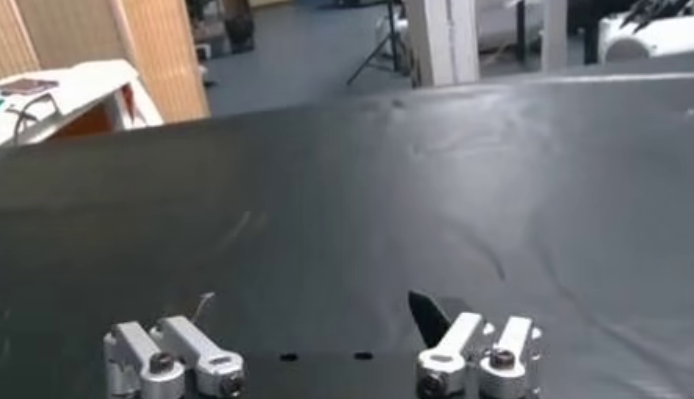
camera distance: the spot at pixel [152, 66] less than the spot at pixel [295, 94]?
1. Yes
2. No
1.

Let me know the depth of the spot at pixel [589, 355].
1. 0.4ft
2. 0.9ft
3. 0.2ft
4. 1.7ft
2.

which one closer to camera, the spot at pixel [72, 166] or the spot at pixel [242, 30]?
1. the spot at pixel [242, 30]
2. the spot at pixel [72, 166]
2.

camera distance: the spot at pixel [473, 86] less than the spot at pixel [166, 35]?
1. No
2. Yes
2.

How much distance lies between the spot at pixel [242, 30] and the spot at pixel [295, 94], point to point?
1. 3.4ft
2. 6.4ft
2.

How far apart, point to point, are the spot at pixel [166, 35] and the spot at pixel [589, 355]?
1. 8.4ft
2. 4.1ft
1.

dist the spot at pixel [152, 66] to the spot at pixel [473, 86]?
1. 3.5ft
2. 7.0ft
2.

